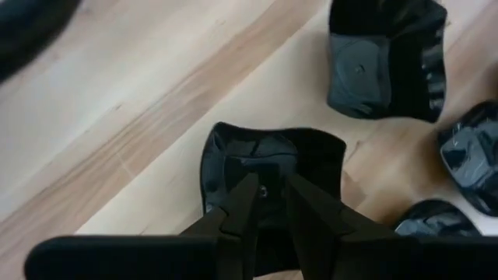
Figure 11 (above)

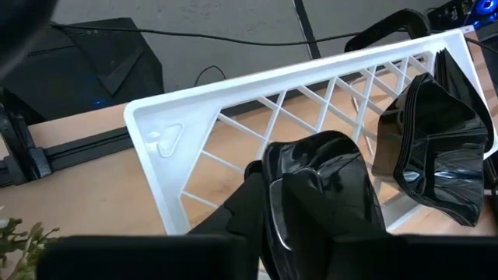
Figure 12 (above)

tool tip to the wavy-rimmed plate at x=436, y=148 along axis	101 mm
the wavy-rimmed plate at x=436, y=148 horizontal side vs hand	Right
